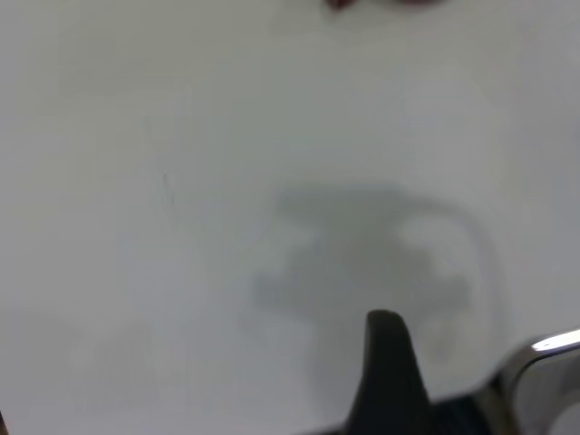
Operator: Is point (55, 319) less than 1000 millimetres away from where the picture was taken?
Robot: yes
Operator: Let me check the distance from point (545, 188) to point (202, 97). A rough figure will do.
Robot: 282 millimetres
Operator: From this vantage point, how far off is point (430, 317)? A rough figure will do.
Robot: 439 millimetres
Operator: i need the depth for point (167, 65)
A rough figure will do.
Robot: 476 millimetres
